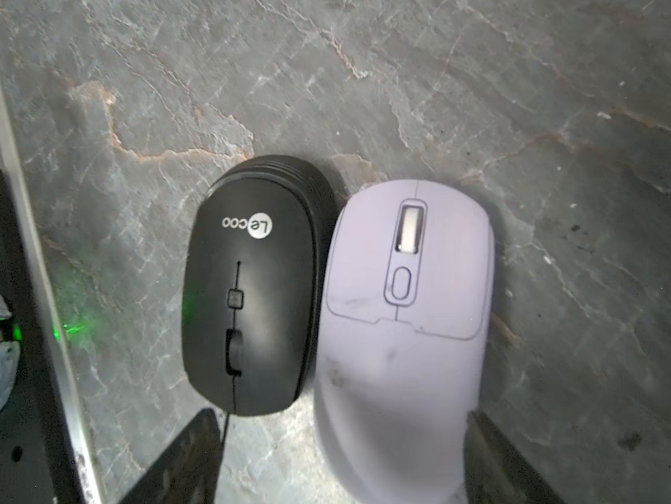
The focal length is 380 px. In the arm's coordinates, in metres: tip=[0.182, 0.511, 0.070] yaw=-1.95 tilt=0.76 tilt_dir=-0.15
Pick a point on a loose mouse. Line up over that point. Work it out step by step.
Loose mouse: at (405, 338)
Where the gripper would land: (362, 410)
Offset right in the image ~ 0.014 m
Offset up in the image ~ 0.019 m
Image right, in the arm's axes = (cos(yaw), sin(yaw)) = (cos(-1.95), sin(-1.95)) = (-0.370, -0.929)
Image up, in the arm's axes = (-sin(yaw), cos(yaw)) = (0.929, -0.370)
Move = offset right * image right + offset up * image up = 0.014 * (-0.370, -0.929) + 0.019 * (0.929, -0.370) = (0.012, -0.020) m
Target = tip + move = (0.182, 0.511) + (0.012, -0.020) = (0.194, 0.491) m
Distance to move = sqrt(0.012**2 + (-0.020)**2) = 0.023 m
Lined up before the move (within 0.02 m)? 0.023 >= 0.02, so no
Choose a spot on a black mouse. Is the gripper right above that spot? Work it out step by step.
Black mouse: at (257, 285)
Where the gripper would land: (362, 410)
Offset right in the image ~ -0.040 m
Offset up in the image ~ 0.036 m
Image right, in the arm's axes = (cos(yaw), sin(yaw)) = (cos(-1.95), sin(-1.95)) = (-0.370, -0.929)
Image up, in the arm's axes = (-sin(yaw), cos(yaw)) = (0.929, -0.370)
Move = offset right * image right + offset up * image up = -0.040 * (-0.370, -0.929) + 0.036 * (0.929, -0.370) = (0.048, 0.024) m
Target = tip + move = (0.182, 0.511) + (0.048, 0.024) = (0.230, 0.535) m
Distance to move = sqrt(0.048**2 + 0.024**2) = 0.054 m
Lined up (within 0.02 m)? 0.054 >= 0.02, so no
